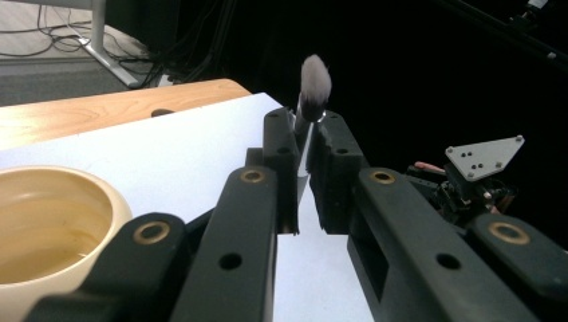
Between the spot at pixel (158, 209) and the spot at pixel (119, 32), which is nearer the lens?
Answer:
spot at pixel (158, 209)
how much further is the spot at pixel (97, 154) than the spot at pixel (16, 179) from the cam
Measure in cm. Leave out the unit.
Answer:
15.7
What's the depth of the spot at pixel (290, 197) in this frame? Measure in cm. Leave out the unit.
Answer:
8.8
